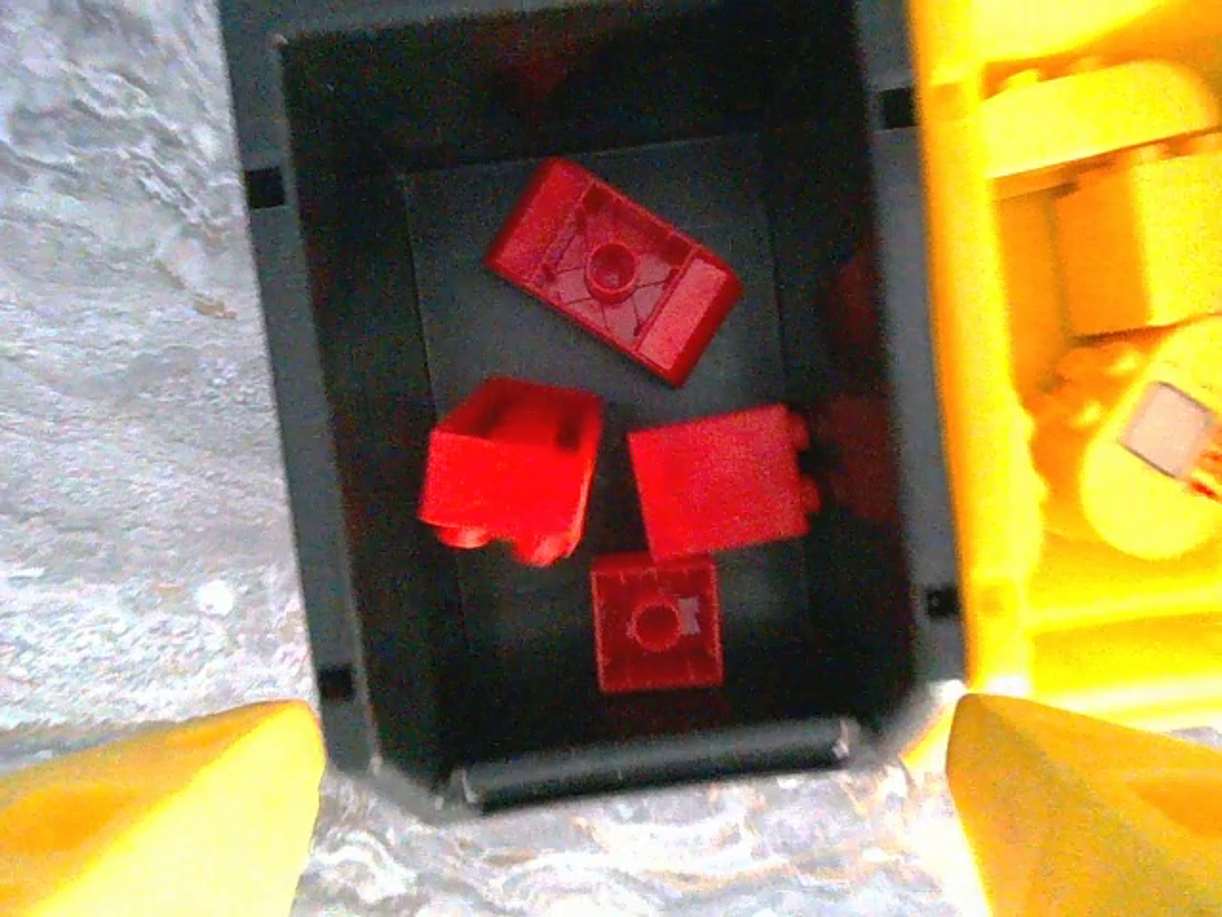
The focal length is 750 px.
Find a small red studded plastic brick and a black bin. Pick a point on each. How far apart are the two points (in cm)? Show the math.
Small red studded plastic brick: at (655, 610), depth ≈ 19.8 cm
Black bin: at (396, 123), depth ≈ 16.6 cm
Offset in the image plane ≈ 12.9 cm
Depth offset = 19.8 − 16.6 = 3.2 cm
Straight-line distance = √(offset in the image plane² + depth offset²) = √(12.9² + 3.2²) = 13.3 cm
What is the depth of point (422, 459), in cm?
19.0
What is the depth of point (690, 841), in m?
0.223
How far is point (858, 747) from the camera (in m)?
0.175
